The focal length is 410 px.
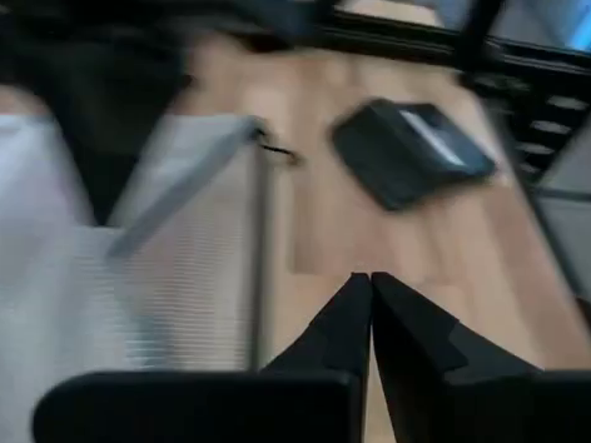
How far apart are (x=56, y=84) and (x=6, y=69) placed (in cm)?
2.3

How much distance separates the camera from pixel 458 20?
1.676 ft

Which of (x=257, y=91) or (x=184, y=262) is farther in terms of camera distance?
(x=257, y=91)

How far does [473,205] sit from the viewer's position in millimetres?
361

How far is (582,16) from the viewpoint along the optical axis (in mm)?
3123

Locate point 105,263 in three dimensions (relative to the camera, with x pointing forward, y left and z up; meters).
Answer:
(0.284, 0.126, -0.028)

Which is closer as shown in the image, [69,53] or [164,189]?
[69,53]

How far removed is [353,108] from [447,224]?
171 millimetres

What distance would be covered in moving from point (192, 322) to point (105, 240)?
0.089 m

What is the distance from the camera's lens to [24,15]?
0.175 metres

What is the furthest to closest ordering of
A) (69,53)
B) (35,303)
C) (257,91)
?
(257,91) → (35,303) → (69,53)

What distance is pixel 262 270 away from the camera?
0.294 m

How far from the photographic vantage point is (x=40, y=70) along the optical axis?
0.563ft

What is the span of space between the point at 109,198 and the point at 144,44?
67 mm

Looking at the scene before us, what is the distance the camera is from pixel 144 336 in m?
0.255

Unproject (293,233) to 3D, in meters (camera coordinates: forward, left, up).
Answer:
(0.319, 0.001, -0.009)

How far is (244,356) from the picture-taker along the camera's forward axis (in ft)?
0.830

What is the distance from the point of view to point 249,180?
13.75 inches

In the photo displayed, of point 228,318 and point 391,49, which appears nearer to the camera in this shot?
point 228,318

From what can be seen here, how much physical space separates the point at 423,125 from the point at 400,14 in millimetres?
281

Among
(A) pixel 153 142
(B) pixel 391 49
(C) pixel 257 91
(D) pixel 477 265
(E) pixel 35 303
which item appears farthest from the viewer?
(B) pixel 391 49

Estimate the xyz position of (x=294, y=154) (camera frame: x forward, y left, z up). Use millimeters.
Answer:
(376, 0, 62)
